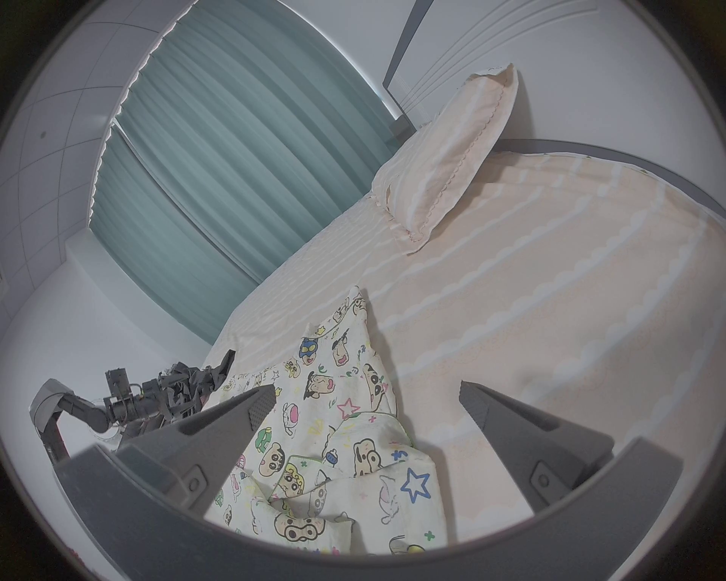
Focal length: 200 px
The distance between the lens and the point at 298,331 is 17 in.
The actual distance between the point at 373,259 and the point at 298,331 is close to 9 in.
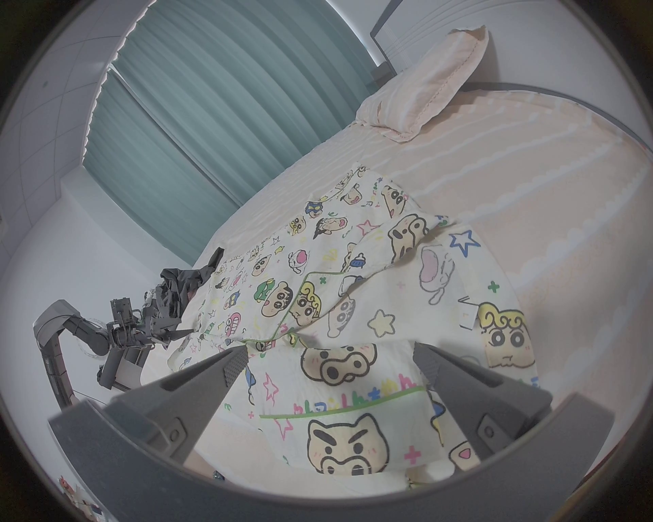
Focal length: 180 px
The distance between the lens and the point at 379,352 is 4 in.
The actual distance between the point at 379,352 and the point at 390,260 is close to 3 in.
